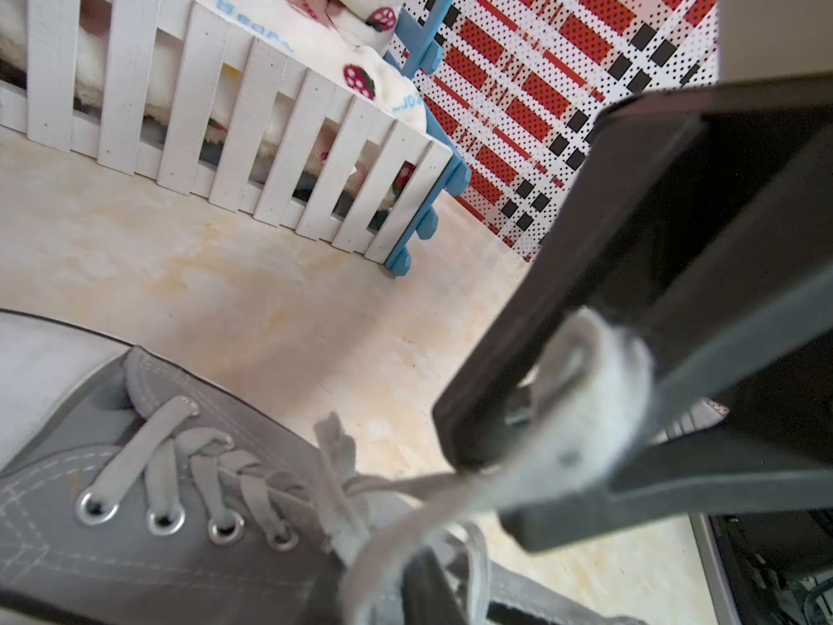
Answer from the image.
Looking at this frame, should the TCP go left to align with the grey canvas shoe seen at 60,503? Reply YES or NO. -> YES
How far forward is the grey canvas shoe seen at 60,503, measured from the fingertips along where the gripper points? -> Around 0.8 cm to go.
